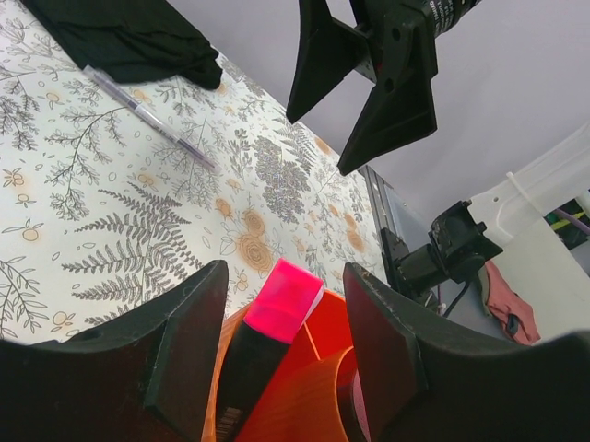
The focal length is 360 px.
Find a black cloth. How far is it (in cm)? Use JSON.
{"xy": [138, 40], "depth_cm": 38.9}
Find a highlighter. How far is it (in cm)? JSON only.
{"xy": [291, 292], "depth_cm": 16.2}
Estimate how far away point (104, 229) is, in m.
0.25
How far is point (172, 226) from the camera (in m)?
0.30
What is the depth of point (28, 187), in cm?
23.2
